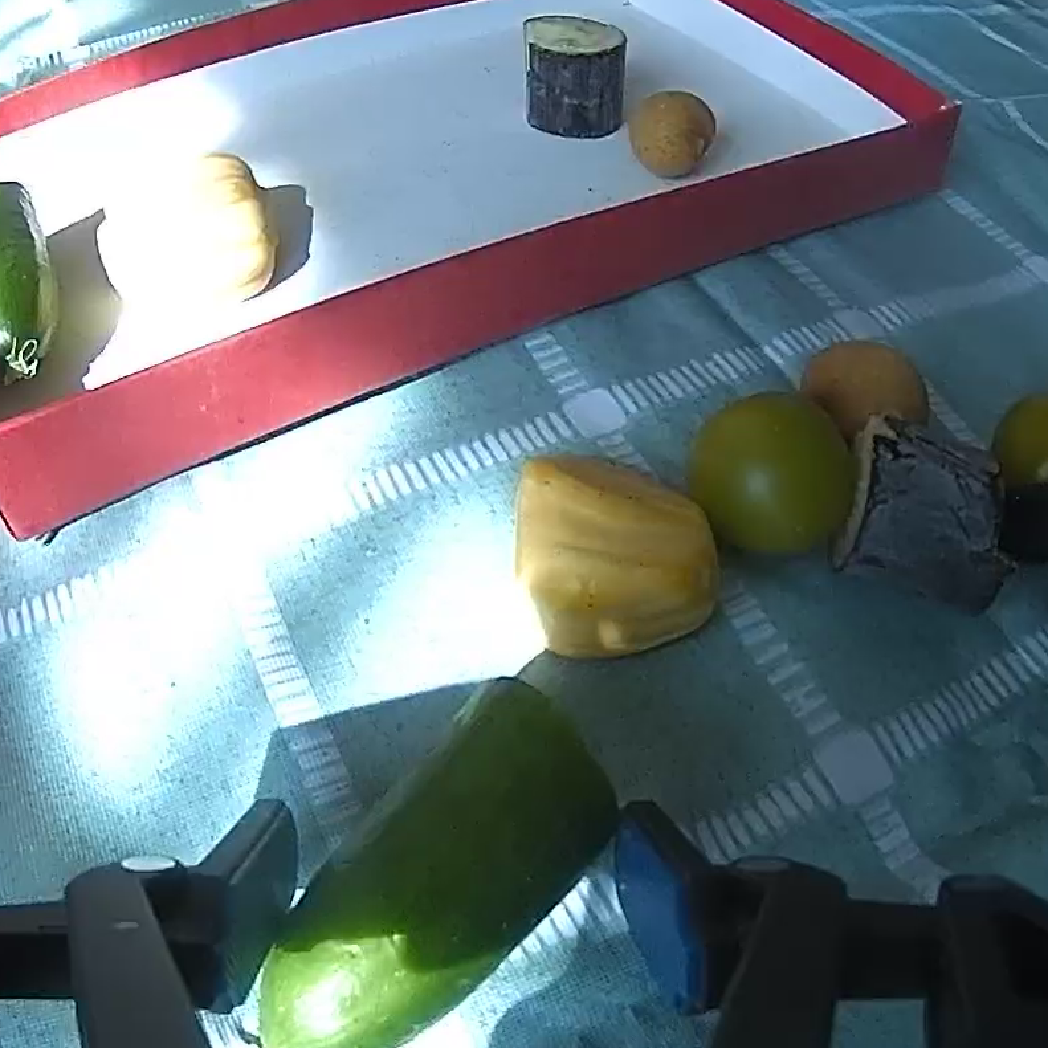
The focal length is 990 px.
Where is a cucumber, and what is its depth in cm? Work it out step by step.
Location: (494, 824)
Edges: (357, 830), (504, 958)
Span in the image = √((504 − 357)² + (958 − 830)²) = 195 px
True span ≈ 2.8 cm
Distance from the camera = focal length × true span / span in the image = 990 × 2.8 / 195 = 14.2 cm
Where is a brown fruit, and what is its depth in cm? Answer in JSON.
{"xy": [672, 125], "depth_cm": 27.8}
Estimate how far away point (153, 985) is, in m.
0.078
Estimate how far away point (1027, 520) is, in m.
0.189
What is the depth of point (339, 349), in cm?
21.9
